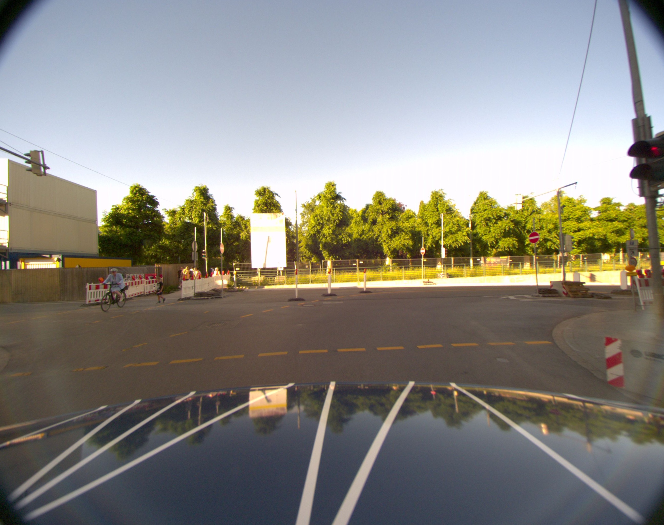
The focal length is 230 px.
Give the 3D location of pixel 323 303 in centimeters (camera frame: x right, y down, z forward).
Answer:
(-48, 181, 1091)

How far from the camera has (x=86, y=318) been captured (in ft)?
28.6

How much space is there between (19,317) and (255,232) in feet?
44.7

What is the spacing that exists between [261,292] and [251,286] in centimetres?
153

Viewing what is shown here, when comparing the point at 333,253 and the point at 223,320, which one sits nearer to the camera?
the point at 223,320

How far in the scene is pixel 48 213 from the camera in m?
16.7

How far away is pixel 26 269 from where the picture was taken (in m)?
14.7

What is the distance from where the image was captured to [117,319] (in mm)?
8432

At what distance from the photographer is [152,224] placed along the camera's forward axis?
1028 inches

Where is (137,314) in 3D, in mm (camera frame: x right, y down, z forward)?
(-7706, 1944, 9168)

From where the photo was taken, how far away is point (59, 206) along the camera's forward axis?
1740cm

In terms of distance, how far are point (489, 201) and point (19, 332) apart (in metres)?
38.7

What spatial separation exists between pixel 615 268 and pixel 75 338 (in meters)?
43.8

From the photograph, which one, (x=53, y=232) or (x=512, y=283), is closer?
(x=53, y=232)

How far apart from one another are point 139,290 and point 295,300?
11.0 m

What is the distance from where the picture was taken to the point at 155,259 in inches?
1489

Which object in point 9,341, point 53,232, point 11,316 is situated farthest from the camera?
point 53,232

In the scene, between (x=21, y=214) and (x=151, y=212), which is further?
(x=151, y=212)

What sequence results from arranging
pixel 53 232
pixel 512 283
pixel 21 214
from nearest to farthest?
pixel 21 214 < pixel 53 232 < pixel 512 283

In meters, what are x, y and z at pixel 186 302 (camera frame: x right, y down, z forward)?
(-7.76, 2.00, 12.34)

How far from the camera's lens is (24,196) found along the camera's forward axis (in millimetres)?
15338

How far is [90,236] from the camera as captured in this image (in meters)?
19.8

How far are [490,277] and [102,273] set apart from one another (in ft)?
98.5
